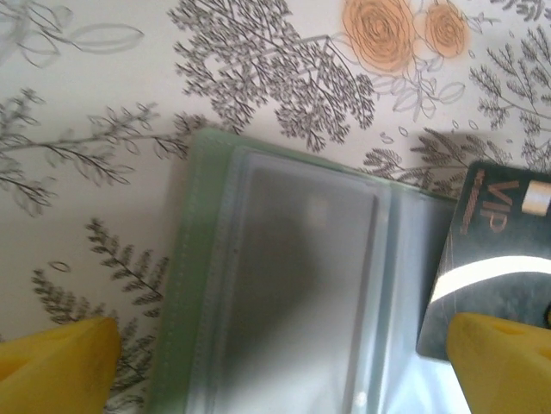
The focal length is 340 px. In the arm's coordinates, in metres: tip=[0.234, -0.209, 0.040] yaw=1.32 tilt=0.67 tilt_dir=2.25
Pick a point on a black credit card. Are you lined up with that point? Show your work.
Black credit card: pixel (494, 271)
Going straight down, the gripper lands at: (253, 312)
Offset right in the picture: about 0.093 m
Offset up in the picture: about 0.010 m
Picture right, in the arm's axes = (cos(yaw), sin(yaw)) = (cos(1.32), sin(1.32)) = (0.248, 0.969)
Picture up, in the arm's axes = (-sin(yaw), cos(yaw)) = (-0.969, 0.248)
Move = offset right * picture right + offset up * picture up = 0.093 * (0.248, 0.969) + 0.010 * (-0.969, 0.248) = (0.013, 0.093) m
Goal = tip + move = (0.234, -0.209) + (0.013, 0.093) = (0.247, -0.116) m
Distance to move = sqrt(0.013^2 + 0.093^2) = 0.094 m
Lined up (within 0.02 m)? 0.094 >= 0.02, so no
